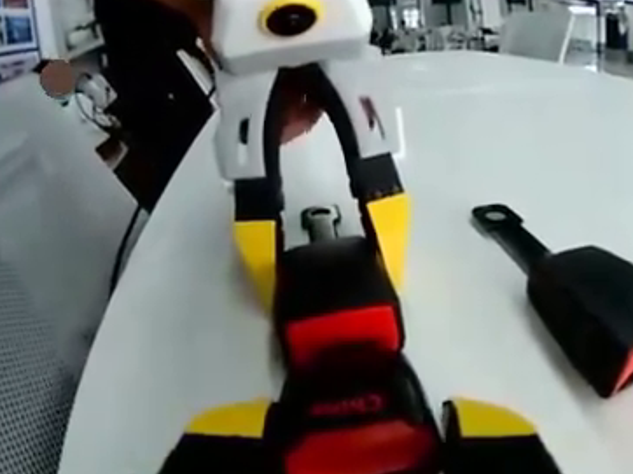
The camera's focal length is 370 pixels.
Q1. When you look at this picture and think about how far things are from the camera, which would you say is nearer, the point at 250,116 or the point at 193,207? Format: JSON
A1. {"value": "point at 250,116"}

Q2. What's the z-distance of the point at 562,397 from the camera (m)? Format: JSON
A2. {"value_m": 0.109}

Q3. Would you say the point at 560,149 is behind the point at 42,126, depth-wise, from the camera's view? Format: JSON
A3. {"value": true}

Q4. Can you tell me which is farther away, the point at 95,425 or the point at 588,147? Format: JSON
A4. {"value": "point at 588,147"}

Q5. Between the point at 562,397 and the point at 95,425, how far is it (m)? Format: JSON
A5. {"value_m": 0.202}

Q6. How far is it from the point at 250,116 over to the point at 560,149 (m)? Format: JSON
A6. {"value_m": 0.320}

